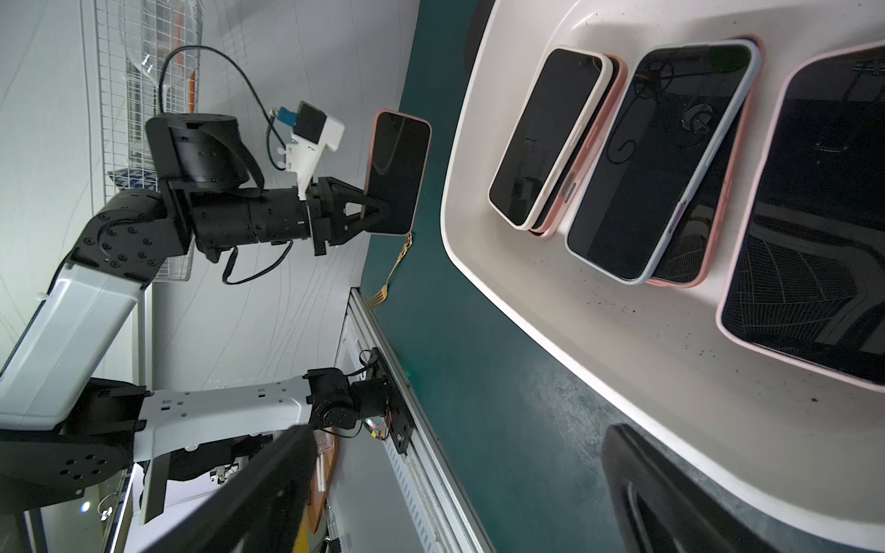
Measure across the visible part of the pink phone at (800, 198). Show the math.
Actual size: about 14.8 cm
Opposite edges: (800, 66), (800, 366)
Size in pixels = 366 - 66 = 300 px
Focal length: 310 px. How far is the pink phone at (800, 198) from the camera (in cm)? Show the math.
Distance from the camera = focal length * actual size / size in pixels = 310 * 14.8 / 300 = 15.3 cm
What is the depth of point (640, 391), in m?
0.186
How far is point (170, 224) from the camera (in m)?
0.289
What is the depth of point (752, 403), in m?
0.187
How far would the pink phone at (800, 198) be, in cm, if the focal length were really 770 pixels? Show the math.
Distance from the camera = focal length * actual size / size in pixels = 770 * 14.8 / 300 = 38.0 cm
